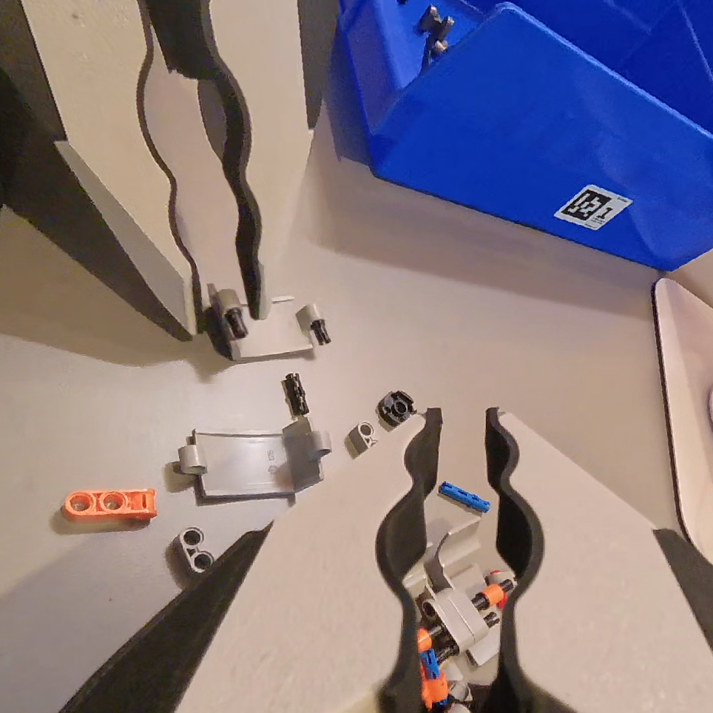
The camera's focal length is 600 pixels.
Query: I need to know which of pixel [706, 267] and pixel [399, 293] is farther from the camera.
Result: pixel [706, 267]
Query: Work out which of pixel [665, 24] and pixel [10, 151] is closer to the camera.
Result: pixel [10, 151]
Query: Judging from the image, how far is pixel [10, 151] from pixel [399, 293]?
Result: roughly 14.8 centimetres
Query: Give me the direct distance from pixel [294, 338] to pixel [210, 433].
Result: roughly 5.8 centimetres
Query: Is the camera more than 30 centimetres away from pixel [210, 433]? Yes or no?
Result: no
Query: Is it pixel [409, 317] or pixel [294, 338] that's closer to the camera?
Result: pixel [294, 338]
